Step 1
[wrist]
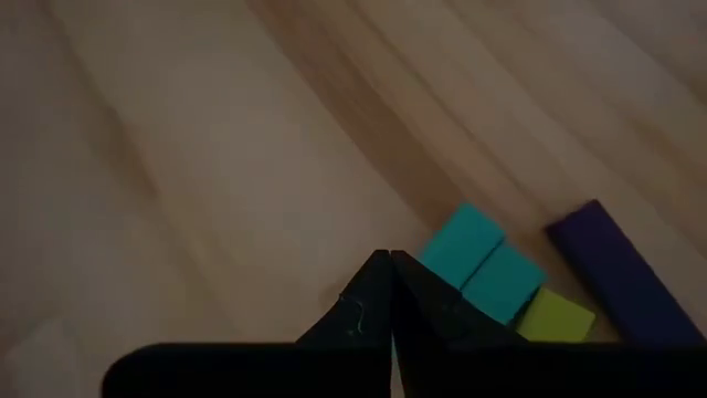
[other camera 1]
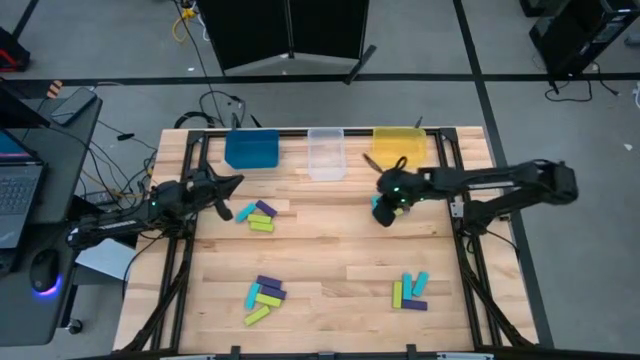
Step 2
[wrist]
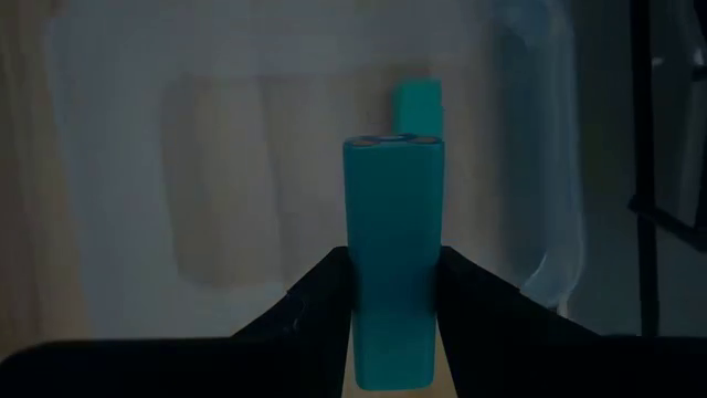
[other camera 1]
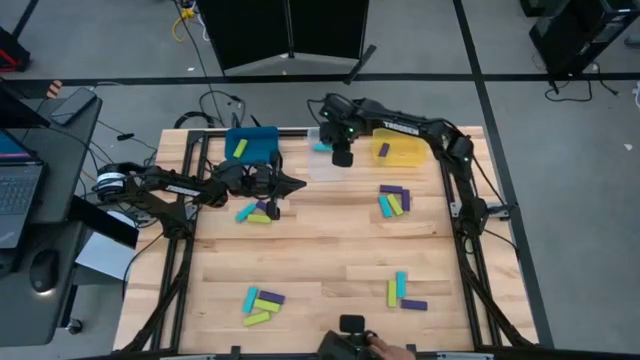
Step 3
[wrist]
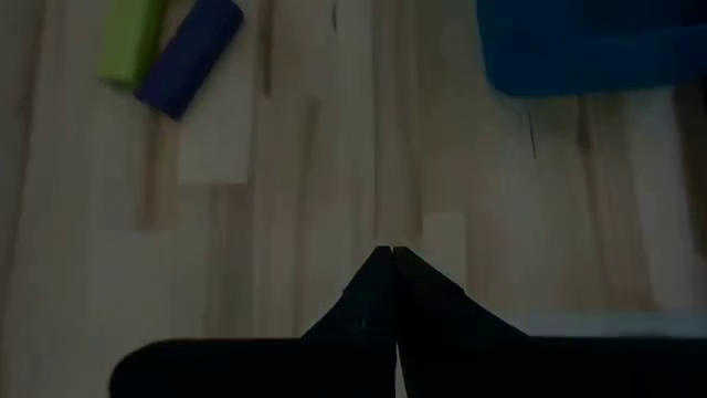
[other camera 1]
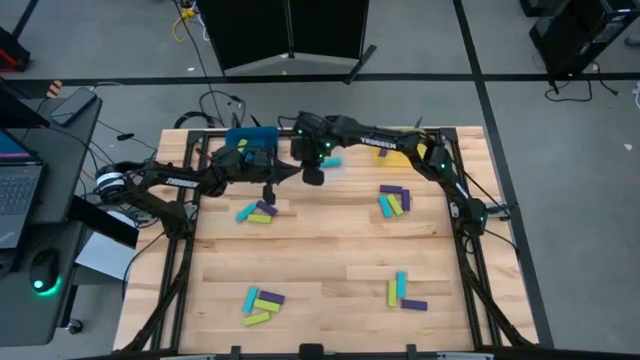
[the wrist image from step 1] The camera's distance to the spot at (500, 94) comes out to 18 cm.
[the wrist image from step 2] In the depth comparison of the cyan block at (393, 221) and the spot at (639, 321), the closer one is the cyan block at (393, 221).
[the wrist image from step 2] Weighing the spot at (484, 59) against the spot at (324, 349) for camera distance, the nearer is the spot at (324, 349).
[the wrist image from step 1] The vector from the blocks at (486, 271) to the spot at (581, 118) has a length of 9 cm.
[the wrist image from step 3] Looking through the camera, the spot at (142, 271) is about 19 cm away.
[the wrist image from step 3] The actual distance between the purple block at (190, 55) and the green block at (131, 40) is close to 4 cm.
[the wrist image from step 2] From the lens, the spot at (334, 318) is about 7 cm away.
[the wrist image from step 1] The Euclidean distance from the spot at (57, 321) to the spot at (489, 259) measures 24 cm.
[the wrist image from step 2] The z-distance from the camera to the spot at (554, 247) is 21 cm.
